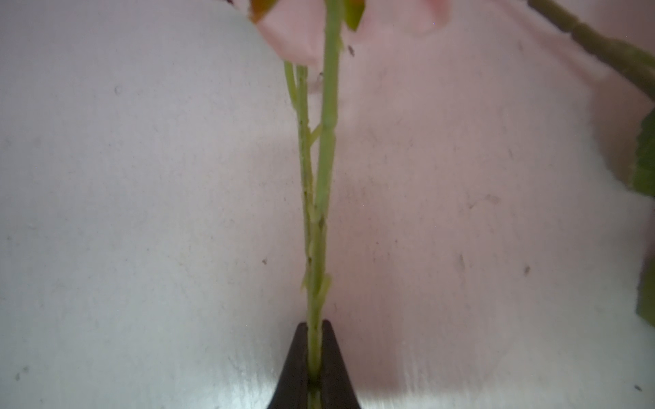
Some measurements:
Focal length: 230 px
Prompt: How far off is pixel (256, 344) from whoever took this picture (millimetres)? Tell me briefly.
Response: Pixel (256, 344) sits 101 millimetres from the camera.

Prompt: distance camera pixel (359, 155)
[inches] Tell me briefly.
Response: From the viewpoint of this photo, pixel (359, 155) is 4 inches away.

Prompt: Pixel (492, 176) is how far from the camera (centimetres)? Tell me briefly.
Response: Along the camera's viewing axis, pixel (492, 176) is 10 centimetres out.

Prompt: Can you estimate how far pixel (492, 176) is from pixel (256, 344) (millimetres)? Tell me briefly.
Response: In the real scene, pixel (256, 344) and pixel (492, 176) are separated by 122 millimetres, point to point.

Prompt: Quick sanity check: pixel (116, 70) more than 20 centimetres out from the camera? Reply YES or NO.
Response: NO

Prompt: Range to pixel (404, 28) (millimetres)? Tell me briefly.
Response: Pixel (404, 28) appears at a camera distance of 103 millimetres.

